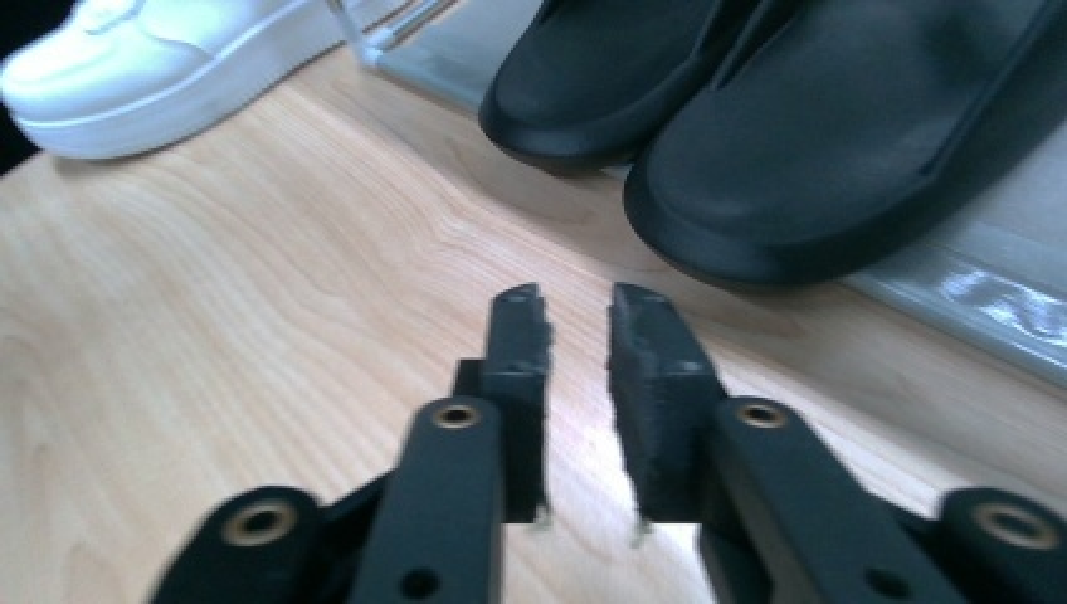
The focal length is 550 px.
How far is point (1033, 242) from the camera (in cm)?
17.3
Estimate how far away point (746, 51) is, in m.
0.204
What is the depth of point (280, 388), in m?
0.217
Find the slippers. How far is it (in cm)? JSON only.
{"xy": [854, 139], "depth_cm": 17.1}
